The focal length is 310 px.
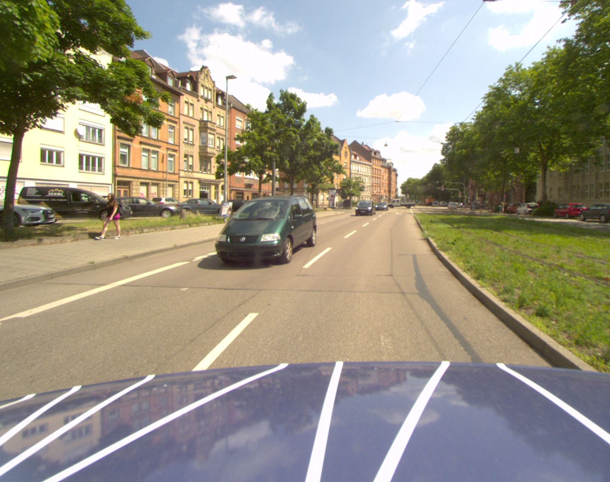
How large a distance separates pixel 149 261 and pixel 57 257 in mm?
2136

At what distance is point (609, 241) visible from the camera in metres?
10.3

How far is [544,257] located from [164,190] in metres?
39.0

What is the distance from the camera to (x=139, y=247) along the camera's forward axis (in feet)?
37.4

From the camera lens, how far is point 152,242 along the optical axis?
12.3 meters

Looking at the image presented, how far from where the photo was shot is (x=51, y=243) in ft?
34.6

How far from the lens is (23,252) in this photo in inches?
383

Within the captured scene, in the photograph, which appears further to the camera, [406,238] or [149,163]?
[149,163]

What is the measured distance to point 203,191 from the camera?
4933cm

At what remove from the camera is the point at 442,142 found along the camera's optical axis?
65.1 metres

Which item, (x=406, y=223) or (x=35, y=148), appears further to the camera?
(x=35, y=148)

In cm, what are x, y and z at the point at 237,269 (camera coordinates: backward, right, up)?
(-829, -163, -67)

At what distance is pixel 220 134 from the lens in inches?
1862

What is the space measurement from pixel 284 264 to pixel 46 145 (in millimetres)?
28142

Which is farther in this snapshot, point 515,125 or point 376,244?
point 515,125

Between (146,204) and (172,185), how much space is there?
870 inches

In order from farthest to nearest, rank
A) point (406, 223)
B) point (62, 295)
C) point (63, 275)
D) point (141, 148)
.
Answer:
point (141, 148) > point (406, 223) > point (63, 275) > point (62, 295)

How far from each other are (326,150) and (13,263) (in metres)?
24.2

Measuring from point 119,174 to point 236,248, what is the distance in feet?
101

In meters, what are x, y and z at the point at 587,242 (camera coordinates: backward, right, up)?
(-10.07, 9.99, -0.08)

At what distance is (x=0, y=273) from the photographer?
25.1 feet

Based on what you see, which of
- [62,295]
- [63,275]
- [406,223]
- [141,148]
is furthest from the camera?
[141,148]

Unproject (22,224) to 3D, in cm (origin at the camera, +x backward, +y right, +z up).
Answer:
(-1307, -1043, 71)
